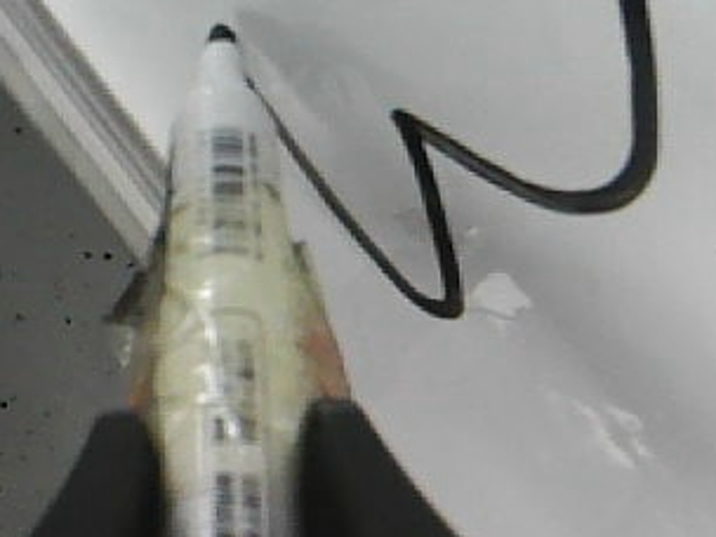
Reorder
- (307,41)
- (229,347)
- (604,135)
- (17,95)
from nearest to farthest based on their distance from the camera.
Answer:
(229,347) < (604,135) < (307,41) < (17,95)

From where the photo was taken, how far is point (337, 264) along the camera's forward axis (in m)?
0.188

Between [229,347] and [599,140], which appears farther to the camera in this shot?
[599,140]

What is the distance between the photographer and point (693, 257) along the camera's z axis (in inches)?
5.84

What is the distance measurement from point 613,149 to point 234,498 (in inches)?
2.81

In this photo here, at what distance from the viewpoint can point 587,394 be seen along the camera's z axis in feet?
0.553

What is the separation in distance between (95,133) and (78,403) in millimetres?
846

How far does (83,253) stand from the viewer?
1.036 metres

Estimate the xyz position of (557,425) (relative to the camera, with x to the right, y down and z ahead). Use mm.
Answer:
(29, 22, 174)

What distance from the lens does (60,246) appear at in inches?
40.74

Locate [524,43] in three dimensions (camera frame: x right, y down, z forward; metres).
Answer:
(0.021, -0.029, 0.149)

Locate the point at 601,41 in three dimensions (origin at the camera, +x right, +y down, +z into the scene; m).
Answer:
(0.029, -0.028, 0.142)

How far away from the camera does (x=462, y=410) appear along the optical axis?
18.5cm

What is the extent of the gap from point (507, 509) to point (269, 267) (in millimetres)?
80

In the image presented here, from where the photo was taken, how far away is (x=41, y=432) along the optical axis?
100.9 cm

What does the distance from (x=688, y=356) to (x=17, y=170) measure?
961mm

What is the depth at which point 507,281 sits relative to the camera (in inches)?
6.62

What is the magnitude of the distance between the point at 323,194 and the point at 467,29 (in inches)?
1.59

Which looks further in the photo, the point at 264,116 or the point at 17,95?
the point at 17,95

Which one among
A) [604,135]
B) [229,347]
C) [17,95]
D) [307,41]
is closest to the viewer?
[229,347]

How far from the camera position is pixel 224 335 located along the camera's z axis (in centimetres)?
11.7

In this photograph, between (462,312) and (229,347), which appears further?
(462,312)

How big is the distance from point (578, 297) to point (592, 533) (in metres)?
0.040
